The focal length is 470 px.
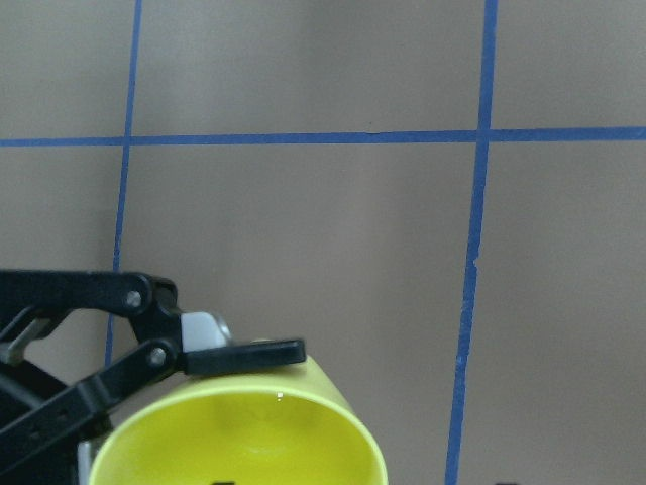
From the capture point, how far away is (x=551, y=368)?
1.161 ft

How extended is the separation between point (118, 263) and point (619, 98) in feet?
1.692

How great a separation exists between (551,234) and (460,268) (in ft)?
0.239

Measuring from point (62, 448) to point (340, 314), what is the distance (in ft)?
0.974

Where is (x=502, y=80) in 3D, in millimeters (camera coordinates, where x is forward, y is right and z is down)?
(376, 145, -130)

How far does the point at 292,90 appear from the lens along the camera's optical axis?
1.492 feet

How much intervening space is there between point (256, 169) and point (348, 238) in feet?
0.401

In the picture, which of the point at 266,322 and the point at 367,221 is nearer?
the point at 367,221

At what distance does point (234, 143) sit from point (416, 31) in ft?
0.674

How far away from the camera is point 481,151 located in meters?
0.380

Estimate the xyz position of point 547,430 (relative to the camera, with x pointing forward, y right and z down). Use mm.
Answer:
(353, 171, 145)

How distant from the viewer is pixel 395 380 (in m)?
0.403

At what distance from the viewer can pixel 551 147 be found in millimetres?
359

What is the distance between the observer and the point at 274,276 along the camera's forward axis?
0.456m

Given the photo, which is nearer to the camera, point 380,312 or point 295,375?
point 295,375

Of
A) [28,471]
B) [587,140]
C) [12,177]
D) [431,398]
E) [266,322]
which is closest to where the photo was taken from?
[28,471]

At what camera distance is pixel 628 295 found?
1.100 feet

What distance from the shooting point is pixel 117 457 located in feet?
0.494

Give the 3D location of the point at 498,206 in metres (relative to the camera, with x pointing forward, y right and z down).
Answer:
(0.374, 0.140, -0.027)

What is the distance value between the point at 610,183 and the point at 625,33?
0.111 m

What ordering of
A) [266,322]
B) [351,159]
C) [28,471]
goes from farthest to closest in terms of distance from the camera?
[266,322], [351,159], [28,471]

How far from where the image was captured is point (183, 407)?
172mm
